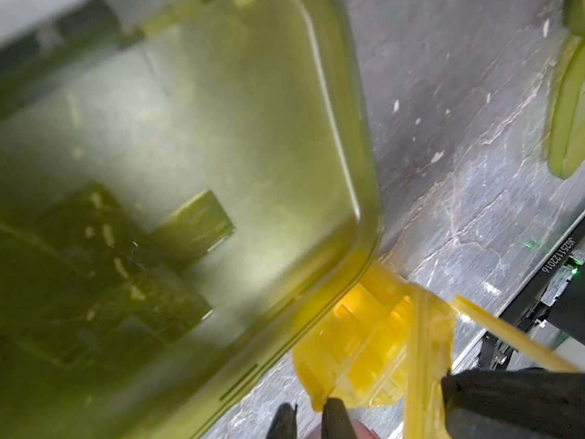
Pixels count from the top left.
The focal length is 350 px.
- proximity winner the cross-marked green lid seen at (106, 196) vs the point at (289, 380): the cross-marked green lid seen at (106, 196)
- proximity winner the point at (442, 27) vs the point at (560, 235): the point at (442, 27)
- proximity winner the point at (463, 158) vs the point at (42, 76): the point at (42, 76)
- proximity winner the point at (447, 266) vs the point at (456, 409): the point at (456, 409)
- the cross-marked green lid seen at (106, 196) → the point at (42, 76) length: 0.7 inches
